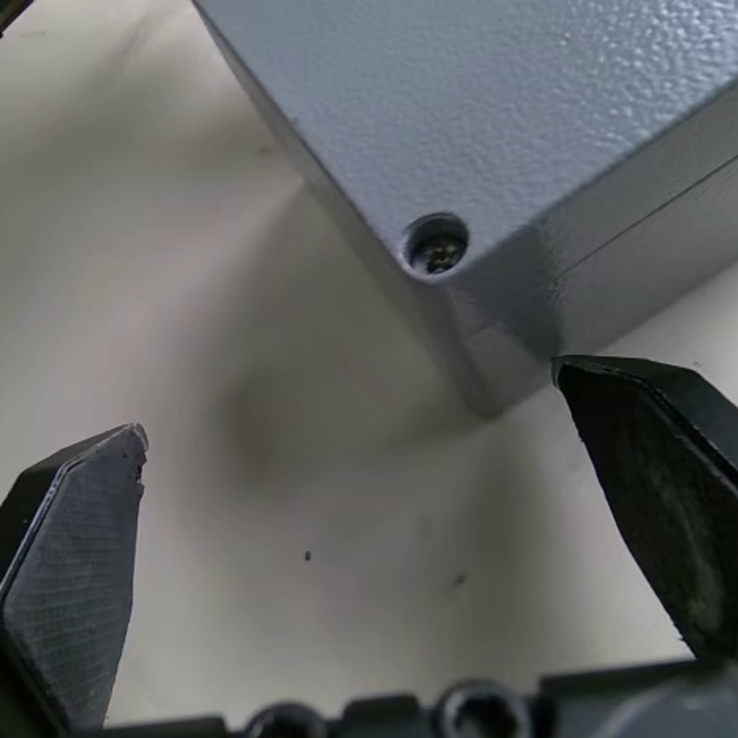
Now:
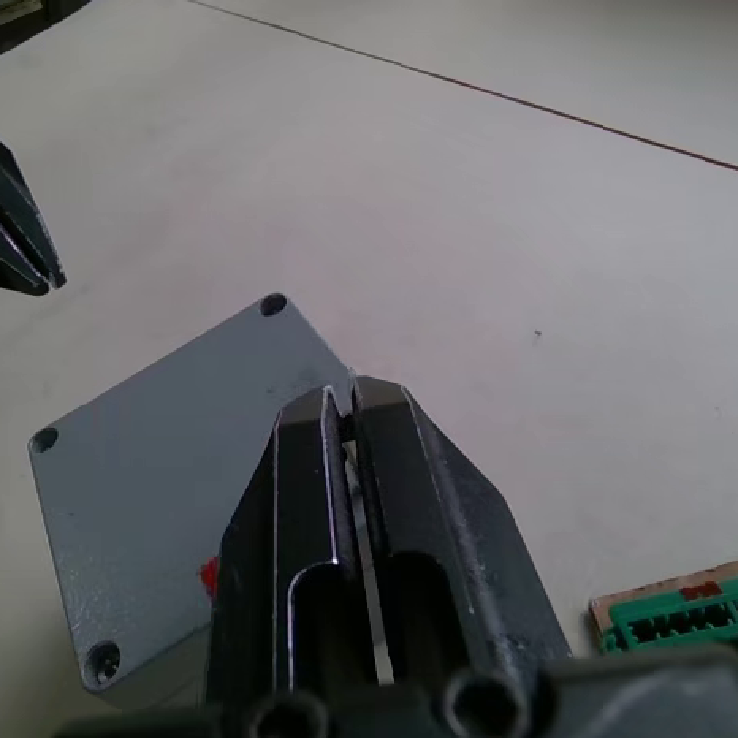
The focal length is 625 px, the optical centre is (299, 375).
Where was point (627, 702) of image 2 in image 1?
on the gripper
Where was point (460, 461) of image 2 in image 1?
on the gripper
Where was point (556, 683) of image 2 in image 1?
on the gripper
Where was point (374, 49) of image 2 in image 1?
out of view
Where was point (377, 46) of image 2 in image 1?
out of view
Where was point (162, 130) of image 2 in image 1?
out of view
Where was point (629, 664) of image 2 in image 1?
on the gripper
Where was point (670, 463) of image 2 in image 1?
out of view
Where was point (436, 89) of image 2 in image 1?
out of view
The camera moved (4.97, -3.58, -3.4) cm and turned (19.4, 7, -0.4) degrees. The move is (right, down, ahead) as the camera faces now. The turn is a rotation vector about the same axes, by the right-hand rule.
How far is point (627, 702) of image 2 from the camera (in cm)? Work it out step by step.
In image 1: it moves with the camera, so can't triangulate
Estimated depth ≈ 4.7 cm
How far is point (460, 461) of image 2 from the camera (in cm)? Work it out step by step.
In image 1: it moves with the camera, so can't triangulate
Estimated depth ≈ 7.5 cm
